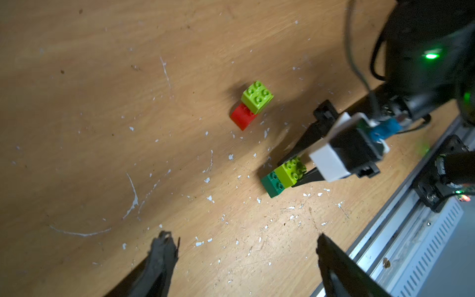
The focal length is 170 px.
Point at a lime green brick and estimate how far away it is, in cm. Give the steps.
Pixel: (256, 98)
Edges: (247, 106), (266, 88)
Size in the image = √((266 - 247)² + (106 - 88)²) = 26 px
Real size ≈ 3.6 cm
Depth = focal length · real size / size in the image = 170 · 3.6 / 26 = 23.5 cm
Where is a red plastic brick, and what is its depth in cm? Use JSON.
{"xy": [243, 116], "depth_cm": 27.0}
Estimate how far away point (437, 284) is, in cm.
30.3
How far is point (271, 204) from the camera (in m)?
0.272
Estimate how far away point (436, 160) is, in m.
0.362
